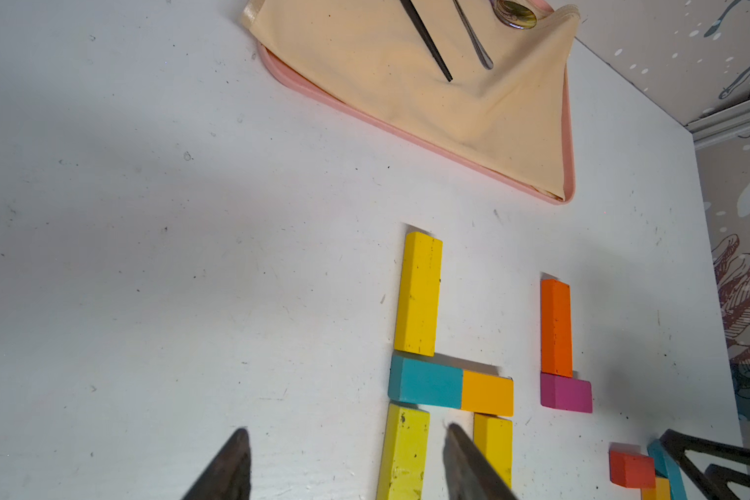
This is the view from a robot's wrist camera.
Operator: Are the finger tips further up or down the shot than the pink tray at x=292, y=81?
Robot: Down
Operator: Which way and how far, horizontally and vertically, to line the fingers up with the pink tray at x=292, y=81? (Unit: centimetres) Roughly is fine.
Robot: Left by 4 cm / up by 8 cm
